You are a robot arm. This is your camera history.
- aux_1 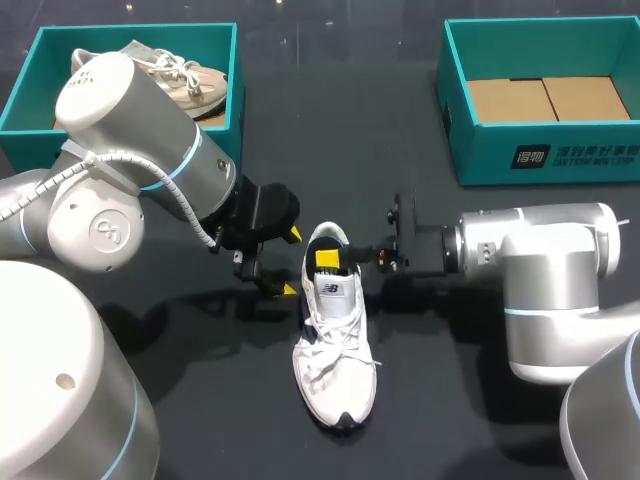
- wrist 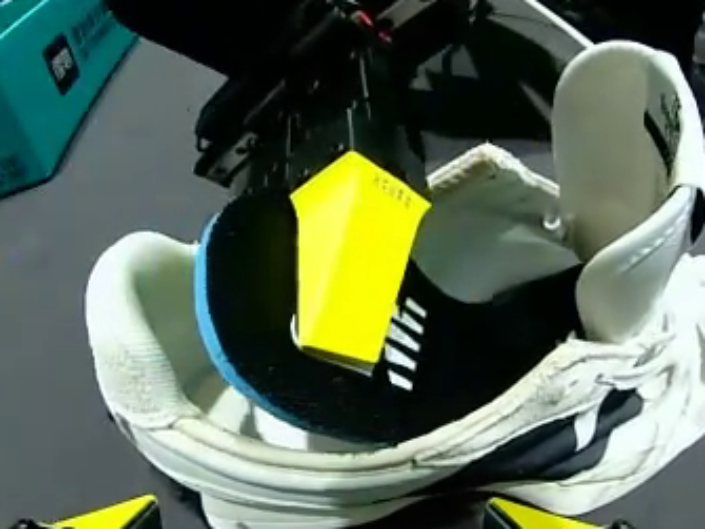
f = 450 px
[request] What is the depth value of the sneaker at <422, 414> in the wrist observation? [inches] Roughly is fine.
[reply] 4
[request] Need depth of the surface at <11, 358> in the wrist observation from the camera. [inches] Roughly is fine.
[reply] 8
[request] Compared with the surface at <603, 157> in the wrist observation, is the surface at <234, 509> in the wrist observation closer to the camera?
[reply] nope
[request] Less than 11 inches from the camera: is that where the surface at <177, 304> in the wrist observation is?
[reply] yep
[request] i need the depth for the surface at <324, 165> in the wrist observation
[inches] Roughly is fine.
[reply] 4
